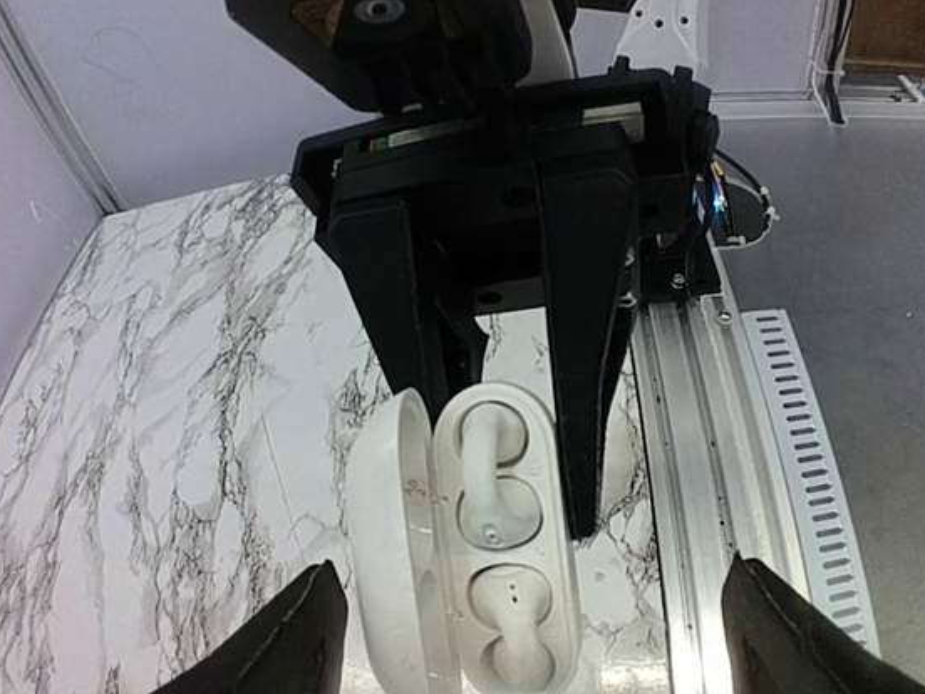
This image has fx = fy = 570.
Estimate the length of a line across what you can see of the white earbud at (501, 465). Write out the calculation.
Physical span ~ 2.7 cm
Edge pixels: (501, 406), (501, 548)
Span in pixels = 548 - 406 = 142 px
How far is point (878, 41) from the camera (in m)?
2.038
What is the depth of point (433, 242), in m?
0.137
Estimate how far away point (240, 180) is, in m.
0.704
